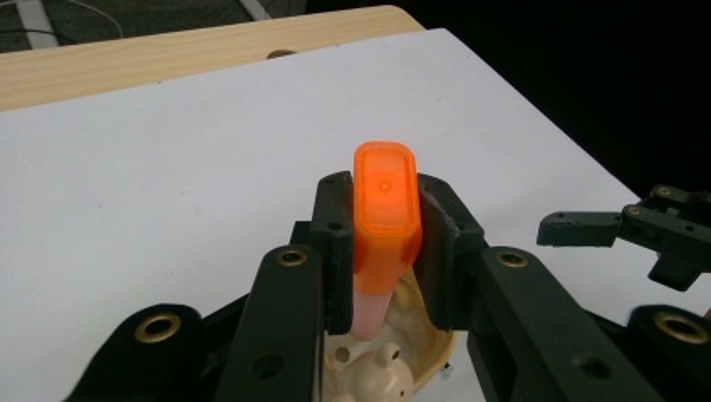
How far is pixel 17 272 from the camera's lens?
0.216 meters

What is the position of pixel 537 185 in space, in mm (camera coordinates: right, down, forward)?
(191, -17, 381)

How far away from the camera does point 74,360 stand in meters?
0.199

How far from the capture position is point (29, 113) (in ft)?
0.909

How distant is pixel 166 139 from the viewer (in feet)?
0.969

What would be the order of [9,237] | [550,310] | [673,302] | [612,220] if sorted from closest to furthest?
[550,310]
[612,220]
[9,237]
[673,302]

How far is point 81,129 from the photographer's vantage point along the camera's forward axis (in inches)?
11.05

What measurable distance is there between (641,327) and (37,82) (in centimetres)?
43.5

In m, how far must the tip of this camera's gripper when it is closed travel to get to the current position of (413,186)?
0.012

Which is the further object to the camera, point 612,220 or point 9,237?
point 9,237

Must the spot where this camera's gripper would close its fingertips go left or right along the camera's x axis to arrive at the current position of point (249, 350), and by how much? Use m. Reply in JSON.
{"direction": "left", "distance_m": 0.025}

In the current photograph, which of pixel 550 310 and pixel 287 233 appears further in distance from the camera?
pixel 287 233

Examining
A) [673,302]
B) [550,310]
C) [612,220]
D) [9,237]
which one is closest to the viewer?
[550,310]

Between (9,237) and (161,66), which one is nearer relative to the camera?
(9,237)

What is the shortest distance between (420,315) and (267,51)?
352mm

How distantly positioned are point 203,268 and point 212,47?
275 millimetres

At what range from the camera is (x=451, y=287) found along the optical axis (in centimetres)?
8.4

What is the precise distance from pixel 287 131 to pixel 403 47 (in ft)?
0.727

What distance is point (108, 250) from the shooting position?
0.774 feet

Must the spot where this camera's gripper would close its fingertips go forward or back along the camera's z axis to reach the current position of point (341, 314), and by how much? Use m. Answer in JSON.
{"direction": "back", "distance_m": 0.027}

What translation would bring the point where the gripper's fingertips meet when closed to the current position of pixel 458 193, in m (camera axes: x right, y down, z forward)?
(0.088, -0.009, 0.233)

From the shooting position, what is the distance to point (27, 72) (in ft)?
1.054

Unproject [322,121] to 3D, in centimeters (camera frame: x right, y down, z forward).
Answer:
(-3.2, -7.7, 35.2)

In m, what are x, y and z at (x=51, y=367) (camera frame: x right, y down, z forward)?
(-0.164, 0.090, 0.195)

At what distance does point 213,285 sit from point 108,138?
15.1 centimetres

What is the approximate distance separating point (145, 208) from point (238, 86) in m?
0.153

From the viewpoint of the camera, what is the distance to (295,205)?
0.292 m
